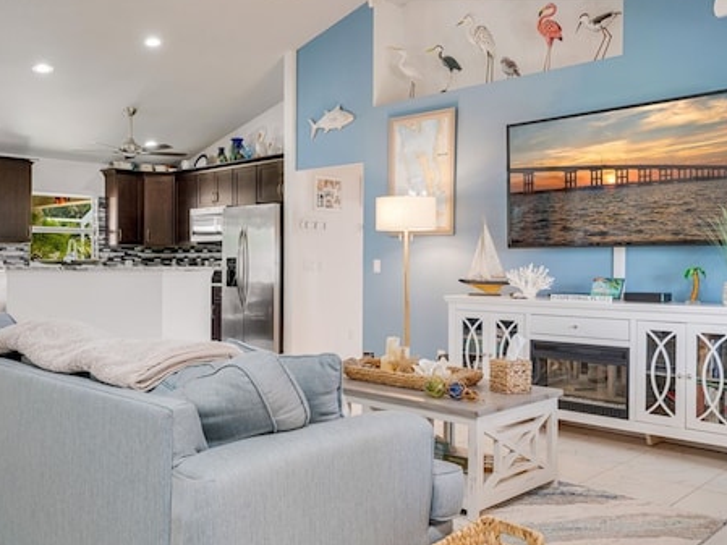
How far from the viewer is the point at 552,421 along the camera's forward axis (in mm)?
3286

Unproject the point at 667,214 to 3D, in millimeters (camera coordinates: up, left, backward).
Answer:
(356, -1855, -4215)

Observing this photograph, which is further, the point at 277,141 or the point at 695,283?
the point at 277,141

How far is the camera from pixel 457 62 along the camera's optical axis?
5715 mm

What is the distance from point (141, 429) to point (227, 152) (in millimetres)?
6690

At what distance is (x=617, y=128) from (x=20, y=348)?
370cm

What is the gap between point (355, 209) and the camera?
240 inches

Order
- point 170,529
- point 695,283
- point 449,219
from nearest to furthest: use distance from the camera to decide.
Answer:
point 170,529
point 695,283
point 449,219

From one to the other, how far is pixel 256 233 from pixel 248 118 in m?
1.64

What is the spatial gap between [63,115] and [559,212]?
497 centimetres

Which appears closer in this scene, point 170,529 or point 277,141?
point 170,529

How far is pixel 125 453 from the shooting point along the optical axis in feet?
5.40

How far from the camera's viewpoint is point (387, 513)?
74.3 inches

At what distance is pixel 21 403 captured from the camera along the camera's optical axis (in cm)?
206

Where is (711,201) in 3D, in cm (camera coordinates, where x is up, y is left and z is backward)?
(42, -203, -405)

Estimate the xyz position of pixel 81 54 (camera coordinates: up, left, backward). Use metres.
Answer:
(1.82, 2.35, -5.68)

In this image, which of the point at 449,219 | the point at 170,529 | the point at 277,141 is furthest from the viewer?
the point at 277,141

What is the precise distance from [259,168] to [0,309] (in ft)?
9.54

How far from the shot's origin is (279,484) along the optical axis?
159 cm

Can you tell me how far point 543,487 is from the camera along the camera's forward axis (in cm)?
332

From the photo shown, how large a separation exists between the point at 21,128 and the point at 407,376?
18.6 ft

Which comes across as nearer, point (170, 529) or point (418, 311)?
point (170, 529)

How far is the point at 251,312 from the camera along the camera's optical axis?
6.89 metres
